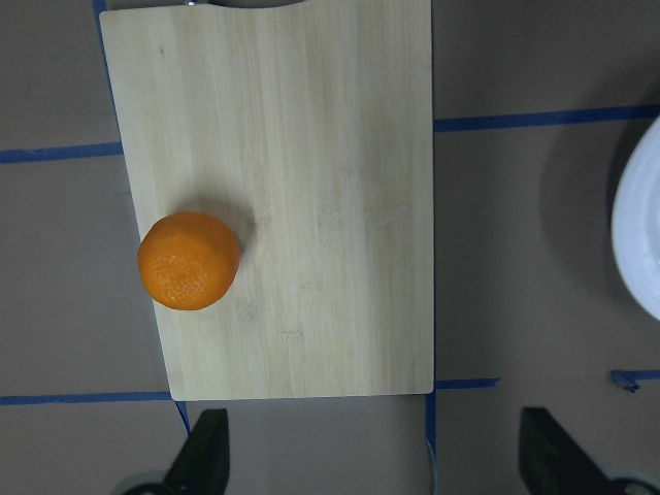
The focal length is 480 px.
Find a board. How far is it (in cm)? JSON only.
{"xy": [281, 121], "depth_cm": 36.9}
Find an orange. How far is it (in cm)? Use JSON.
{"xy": [189, 255], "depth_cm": 33.1}
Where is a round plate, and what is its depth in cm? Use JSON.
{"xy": [635, 213], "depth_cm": 36.4}
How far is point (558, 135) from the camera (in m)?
0.376
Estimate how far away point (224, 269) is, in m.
0.344
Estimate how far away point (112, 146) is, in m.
0.385
